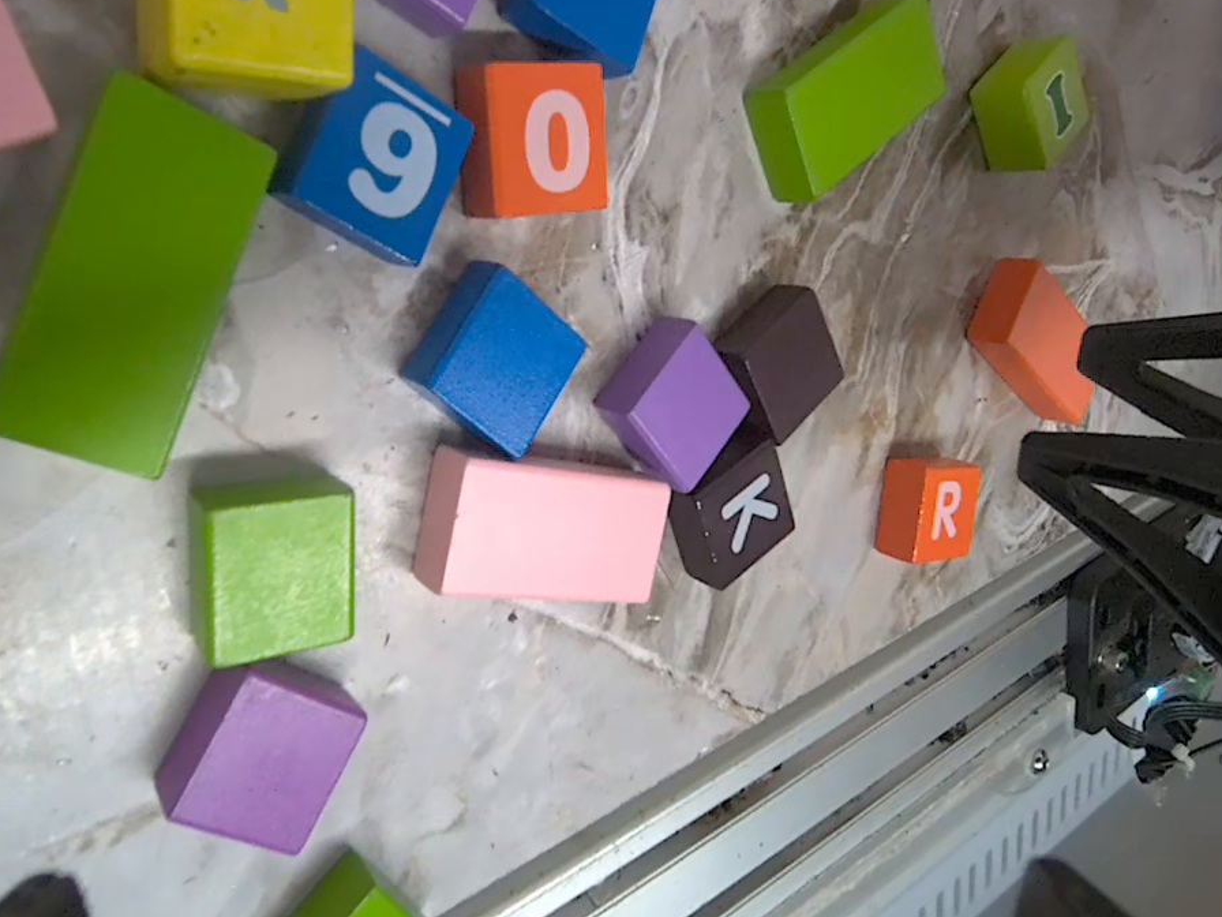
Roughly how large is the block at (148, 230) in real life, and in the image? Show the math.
Physical span ~ 5.9 cm
Edges: (68, 455), (193, 107)
Span in pixels = sqrt((193 - 68)**2 + (455 - 107)**2) = 370 px
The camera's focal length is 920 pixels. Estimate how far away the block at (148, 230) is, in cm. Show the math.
Distance from the camera = focal length * physical span / span in pixels = 920 * 5.9 / 370 = 14.7 cm
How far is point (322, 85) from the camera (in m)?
0.156
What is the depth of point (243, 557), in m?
0.175
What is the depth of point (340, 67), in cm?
15.5
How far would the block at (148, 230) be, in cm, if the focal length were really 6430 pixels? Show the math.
Distance from the camera = focal length * physical span / span in pixels = 6430 * 5.9 / 370 = 102.5 cm
